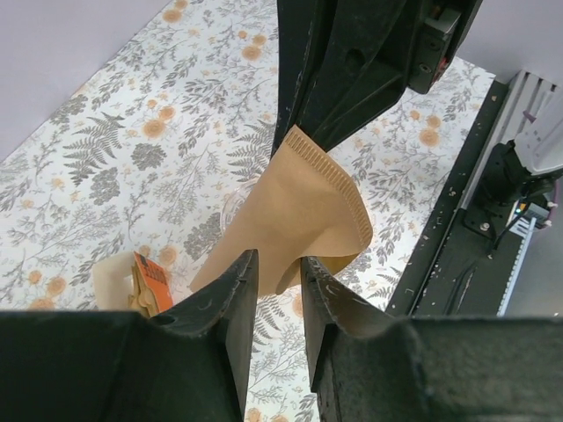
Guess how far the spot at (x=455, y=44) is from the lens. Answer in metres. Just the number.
0.143
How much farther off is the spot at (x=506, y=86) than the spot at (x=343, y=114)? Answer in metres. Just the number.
0.584
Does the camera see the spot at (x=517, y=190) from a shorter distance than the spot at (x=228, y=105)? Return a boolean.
true
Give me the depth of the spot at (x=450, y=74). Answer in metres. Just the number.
0.731
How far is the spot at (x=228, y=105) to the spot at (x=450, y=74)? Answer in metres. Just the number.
0.480
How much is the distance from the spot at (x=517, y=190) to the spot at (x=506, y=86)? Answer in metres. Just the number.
0.312
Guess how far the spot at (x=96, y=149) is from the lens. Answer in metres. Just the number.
0.626
